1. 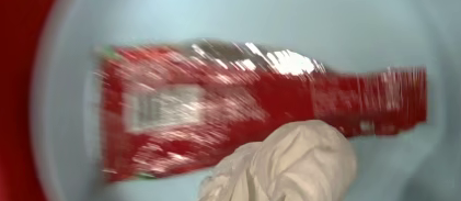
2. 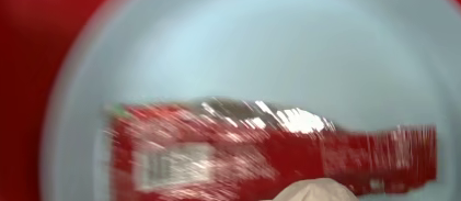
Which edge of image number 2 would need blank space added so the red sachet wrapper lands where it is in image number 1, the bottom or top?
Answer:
bottom
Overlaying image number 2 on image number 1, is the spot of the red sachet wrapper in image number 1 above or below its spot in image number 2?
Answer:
above
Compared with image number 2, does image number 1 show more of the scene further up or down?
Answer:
down
